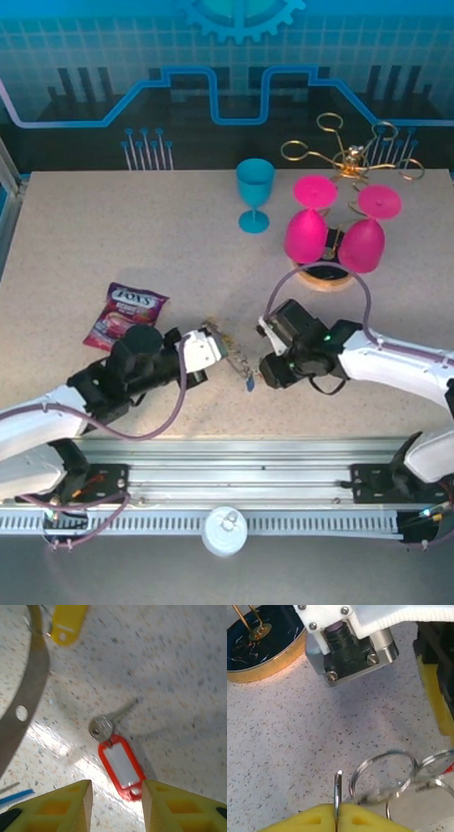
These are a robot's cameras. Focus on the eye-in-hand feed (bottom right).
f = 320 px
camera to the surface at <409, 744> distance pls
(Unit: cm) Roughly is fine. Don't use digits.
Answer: twenty-seven centimetres
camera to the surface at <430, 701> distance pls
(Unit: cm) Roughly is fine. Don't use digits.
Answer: twenty-one centimetres
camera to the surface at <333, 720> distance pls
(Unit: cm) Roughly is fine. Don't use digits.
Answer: thirty-one centimetres
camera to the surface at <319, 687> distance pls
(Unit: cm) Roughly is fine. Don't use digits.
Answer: thirty-five centimetres
